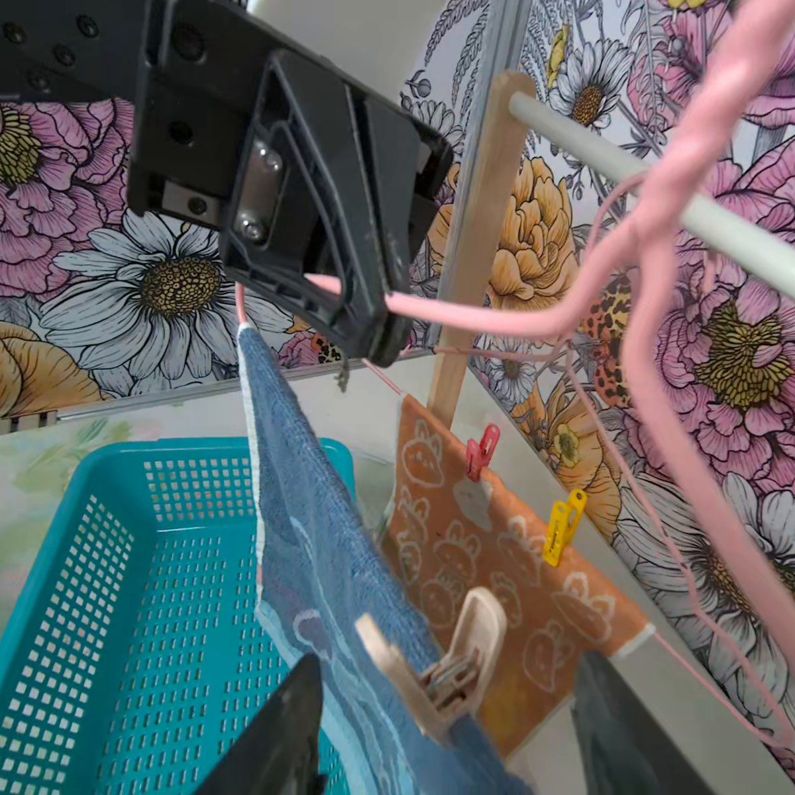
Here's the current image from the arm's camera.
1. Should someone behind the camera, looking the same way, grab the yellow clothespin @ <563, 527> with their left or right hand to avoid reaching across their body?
right
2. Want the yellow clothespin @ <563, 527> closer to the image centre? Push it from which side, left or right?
right
